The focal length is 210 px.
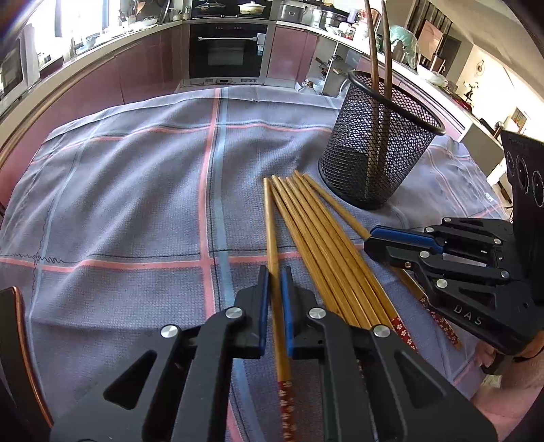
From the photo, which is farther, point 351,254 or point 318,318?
point 351,254

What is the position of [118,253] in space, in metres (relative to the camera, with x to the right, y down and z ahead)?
(-0.105, 0.023, 0.112)

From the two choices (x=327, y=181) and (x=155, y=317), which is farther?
(x=327, y=181)

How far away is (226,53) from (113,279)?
2288 millimetres

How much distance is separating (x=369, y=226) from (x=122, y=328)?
19.6cm

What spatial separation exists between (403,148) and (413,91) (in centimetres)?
88.7

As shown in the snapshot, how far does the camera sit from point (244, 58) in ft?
5.476

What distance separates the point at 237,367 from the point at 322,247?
0.311 feet

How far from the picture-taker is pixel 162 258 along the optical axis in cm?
11.9

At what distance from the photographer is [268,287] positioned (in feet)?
0.339

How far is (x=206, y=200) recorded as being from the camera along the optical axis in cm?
14.8

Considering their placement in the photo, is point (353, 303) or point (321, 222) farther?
point (321, 222)

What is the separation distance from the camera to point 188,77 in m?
1.693

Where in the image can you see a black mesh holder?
(377, 143)

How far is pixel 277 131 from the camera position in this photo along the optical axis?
0.212m

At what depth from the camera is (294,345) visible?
6.7 cm

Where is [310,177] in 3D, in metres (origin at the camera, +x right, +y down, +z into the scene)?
(0.032, -0.037, 0.180)

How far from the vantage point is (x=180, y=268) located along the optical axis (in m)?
0.119

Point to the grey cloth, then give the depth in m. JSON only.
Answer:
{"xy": [135, 190], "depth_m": 0.138}
